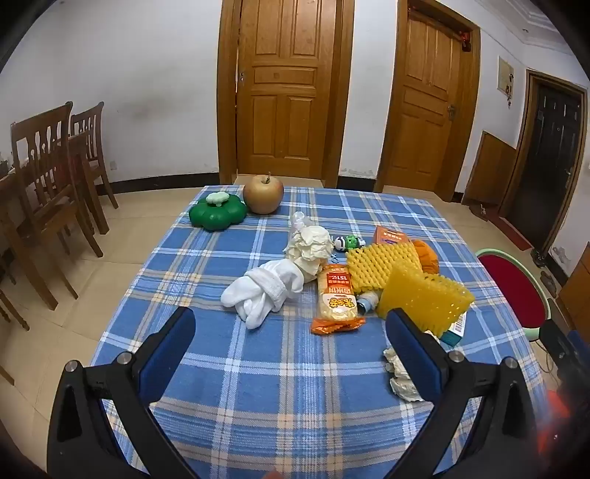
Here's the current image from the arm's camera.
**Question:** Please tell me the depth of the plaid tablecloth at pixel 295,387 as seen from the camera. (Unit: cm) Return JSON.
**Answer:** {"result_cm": 16.1}

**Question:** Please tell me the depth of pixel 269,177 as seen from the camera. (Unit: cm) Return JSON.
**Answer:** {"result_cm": 36.9}

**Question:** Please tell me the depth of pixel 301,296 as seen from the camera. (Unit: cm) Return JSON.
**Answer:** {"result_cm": 24.5}

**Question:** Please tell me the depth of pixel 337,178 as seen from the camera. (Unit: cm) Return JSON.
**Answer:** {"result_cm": 183.7}

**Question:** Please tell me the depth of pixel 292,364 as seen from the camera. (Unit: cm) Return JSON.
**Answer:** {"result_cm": 18.0}

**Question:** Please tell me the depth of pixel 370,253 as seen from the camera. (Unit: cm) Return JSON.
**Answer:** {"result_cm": 25.0}

